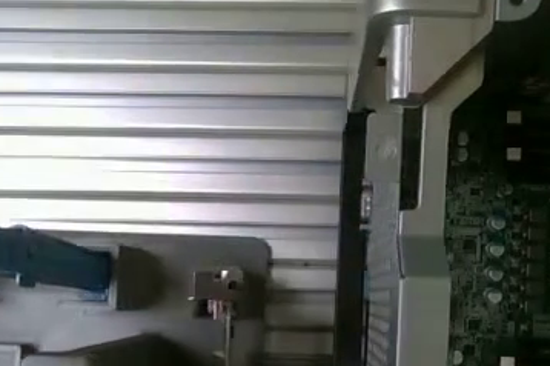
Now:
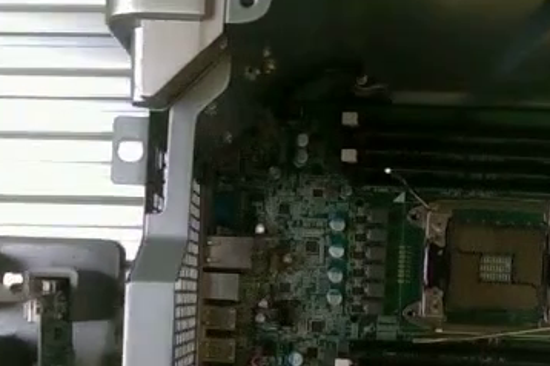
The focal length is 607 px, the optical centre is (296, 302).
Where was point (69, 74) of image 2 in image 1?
[216, 71]
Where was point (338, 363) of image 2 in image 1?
[504, 361]
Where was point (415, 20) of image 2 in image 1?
out of view
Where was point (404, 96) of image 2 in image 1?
out of view
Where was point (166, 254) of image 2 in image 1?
[430, 250]
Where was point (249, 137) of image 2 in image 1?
hidden
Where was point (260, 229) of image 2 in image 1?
hidden
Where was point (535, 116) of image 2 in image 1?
out of view
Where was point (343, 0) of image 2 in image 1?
out of view
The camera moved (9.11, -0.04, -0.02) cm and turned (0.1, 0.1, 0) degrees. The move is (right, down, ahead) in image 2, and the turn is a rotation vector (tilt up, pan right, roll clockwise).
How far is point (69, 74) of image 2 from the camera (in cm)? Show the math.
Match in image 1: (216, 71)
Lens distortion: small
With the camera's turn undone = (216, 71) rotated by (-0.1, -0.1, 0) degrees = (215, 72)
Parallax in x = 215 − 69 = 146 px
Pixels from centre = 215 − 296 = -81 px
Depth = (focal length × move right − pixels from centre × move ahead) ÷ parallax = (607 × 9.11 − (-81) × (-0.02)) ÷ 146 = (5529.77 − 1.62) ÷ 146 = 5528.15 ÷ 146 = 37.9 cm
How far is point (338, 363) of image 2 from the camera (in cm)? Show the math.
Match in image 1: (504, 361)
Lens distortion: small
With the camera's turn undone = (504, 361) rotated by (-0.1, -0.1, 0) degrees = (503, 362)
Parallax in x = 503 − 338 = 165 px
Pixels from centre = 503 − 296 = 207 px
Depth = (focal length × move right − pixels from centre × move ahead) ÷ parallax = (607 × 9.11 − 207 × (-0.02)) ÷ 165 = (5529.77 − (-4.14)) ÷ 165 = 5533.91 ÷ 165 = 33.5 cm
